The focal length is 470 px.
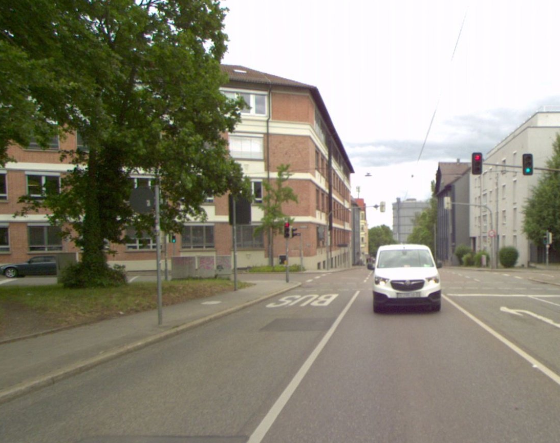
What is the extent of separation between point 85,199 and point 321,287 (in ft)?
34.8

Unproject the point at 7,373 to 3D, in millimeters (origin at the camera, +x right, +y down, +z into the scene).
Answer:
(-3645, 2149, 7367)

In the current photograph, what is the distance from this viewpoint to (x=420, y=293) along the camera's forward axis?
11853mm

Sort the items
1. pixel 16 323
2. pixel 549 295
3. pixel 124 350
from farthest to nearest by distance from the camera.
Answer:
pixel 549 295, pixel 16 323, pixel 124 350

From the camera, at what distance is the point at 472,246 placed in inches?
2404

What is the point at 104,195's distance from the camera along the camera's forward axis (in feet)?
58.2

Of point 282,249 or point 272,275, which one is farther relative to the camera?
point 282,249

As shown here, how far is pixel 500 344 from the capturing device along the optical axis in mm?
7646

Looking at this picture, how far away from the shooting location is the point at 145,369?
7.75m

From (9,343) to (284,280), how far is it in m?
19.3

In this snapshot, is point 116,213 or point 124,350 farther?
point 116,213

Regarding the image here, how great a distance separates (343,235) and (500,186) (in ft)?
87.4

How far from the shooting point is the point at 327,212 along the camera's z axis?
51.0 metres

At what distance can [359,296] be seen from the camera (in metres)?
17.4

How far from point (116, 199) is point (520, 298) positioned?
14.9m

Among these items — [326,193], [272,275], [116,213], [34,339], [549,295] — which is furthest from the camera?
[326,193]

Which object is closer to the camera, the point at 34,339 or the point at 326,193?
the point at 34,339

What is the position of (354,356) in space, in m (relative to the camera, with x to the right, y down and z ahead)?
(1.27, 2.22, 7.46)

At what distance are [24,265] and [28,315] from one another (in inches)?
940

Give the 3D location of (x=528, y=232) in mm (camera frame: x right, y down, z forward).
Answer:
(20665, 765, 35329)

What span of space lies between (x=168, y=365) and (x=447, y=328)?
5759mm

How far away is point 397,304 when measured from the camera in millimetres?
11155

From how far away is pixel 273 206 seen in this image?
119 feet
